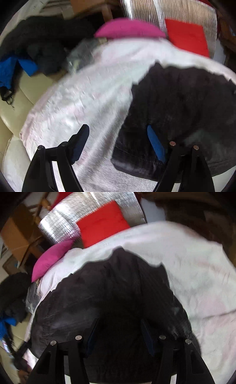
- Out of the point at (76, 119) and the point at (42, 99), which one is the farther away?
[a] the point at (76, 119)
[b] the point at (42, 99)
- b
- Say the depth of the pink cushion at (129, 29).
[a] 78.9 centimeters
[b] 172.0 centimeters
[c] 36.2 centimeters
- c
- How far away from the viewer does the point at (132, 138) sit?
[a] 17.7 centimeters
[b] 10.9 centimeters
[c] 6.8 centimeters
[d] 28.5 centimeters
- b
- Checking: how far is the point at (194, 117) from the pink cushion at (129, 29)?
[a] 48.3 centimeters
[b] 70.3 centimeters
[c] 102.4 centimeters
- a
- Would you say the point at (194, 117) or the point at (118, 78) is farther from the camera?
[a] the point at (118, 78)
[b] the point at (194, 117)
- a
